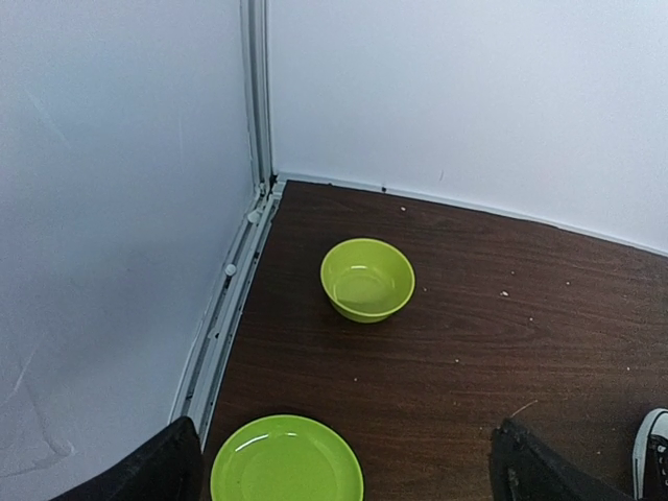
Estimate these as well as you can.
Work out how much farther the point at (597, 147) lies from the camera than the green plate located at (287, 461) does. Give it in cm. The point at (597, 147) sits 15.8 cm further back.
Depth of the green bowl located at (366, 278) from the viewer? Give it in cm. It's roughly 46.1 cm from the lens.
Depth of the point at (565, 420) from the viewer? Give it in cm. Roughly 36.3 cm.
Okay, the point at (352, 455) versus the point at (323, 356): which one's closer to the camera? The nearer one is the point at (352, 455).
